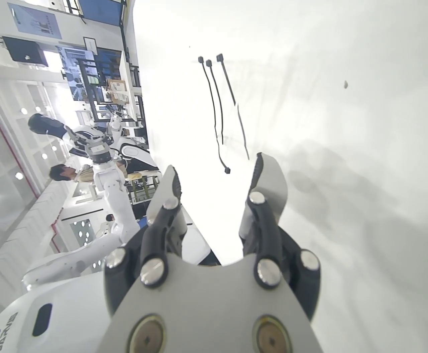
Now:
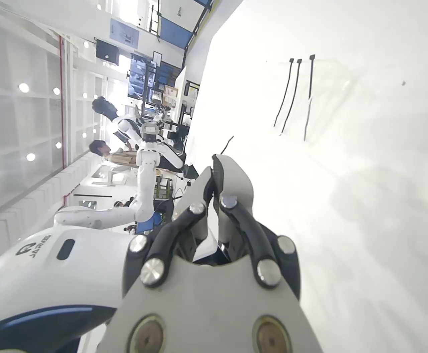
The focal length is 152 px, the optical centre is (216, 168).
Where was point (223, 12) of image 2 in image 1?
out of view
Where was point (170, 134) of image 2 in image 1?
[138, 132]
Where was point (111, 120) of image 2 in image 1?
[61, 137]
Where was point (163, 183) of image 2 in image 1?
[149, 182]
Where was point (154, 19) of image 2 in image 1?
out of view
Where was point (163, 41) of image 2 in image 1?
[90, 22]
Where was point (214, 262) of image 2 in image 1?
[209, 261]
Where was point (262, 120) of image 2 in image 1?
[202, 125]
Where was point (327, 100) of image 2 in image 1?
[255, 104]
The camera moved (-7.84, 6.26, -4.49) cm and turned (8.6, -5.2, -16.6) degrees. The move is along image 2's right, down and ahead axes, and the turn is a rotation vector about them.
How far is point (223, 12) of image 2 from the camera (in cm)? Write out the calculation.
Same point in image 1: out of view, so can't triangulate
Estimated depth ≈ 233.4 cm
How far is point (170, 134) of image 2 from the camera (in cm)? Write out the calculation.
Same point in image 1: (138, 132)
Lens distortion: small
Without the rotation = (138, 132) rotated by (-8.6, 5.2, 16.6) degrees = (166, 139)
Parallax in y = 139 - 134 = 5 px, too small to triangulate
Estimated depth ≈ 336.0 cm
